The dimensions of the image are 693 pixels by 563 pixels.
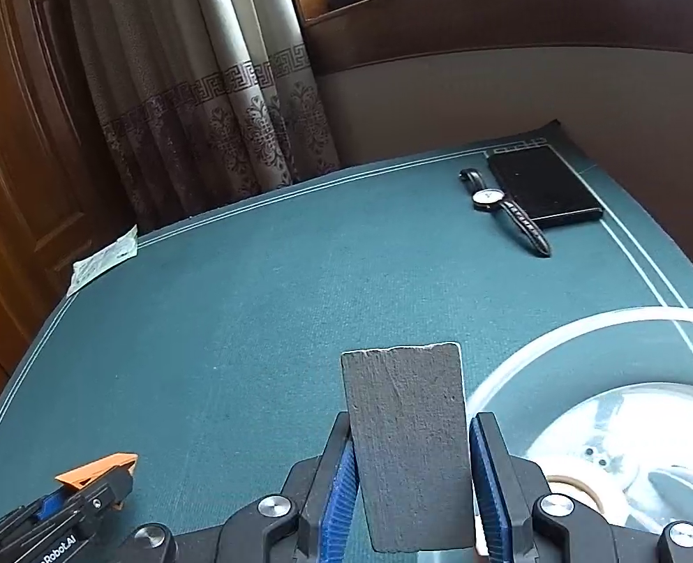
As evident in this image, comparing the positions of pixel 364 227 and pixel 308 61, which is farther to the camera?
pixel 308 61

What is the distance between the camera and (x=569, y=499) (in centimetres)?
6.9

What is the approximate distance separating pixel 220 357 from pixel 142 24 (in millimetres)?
814

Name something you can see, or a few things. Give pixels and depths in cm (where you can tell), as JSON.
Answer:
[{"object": "slab", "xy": [410, 451], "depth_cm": 9.9}, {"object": "case", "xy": [546, 185], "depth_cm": 37.7}, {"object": "watch", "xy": [504, 211]}]

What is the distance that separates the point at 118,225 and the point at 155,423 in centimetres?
101.4

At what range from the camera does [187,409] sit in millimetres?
305

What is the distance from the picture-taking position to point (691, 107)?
1.121 feet

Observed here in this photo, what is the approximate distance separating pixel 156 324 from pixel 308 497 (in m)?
0.394

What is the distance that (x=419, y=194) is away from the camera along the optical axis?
1.501ft

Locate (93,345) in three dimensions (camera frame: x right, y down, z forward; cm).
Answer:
(-30.0, 6.7, 43.9)

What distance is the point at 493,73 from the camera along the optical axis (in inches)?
20.44

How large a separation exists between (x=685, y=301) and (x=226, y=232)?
0.503m

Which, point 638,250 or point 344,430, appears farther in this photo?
point 638,250

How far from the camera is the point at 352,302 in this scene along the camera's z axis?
1.121 feet

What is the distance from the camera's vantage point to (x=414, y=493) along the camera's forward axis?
0.326 feet

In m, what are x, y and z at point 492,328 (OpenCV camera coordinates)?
(0.095, 0.030, 0.270)

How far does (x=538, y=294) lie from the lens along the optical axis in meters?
0.280

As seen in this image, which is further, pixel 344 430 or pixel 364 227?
pixel 364 227
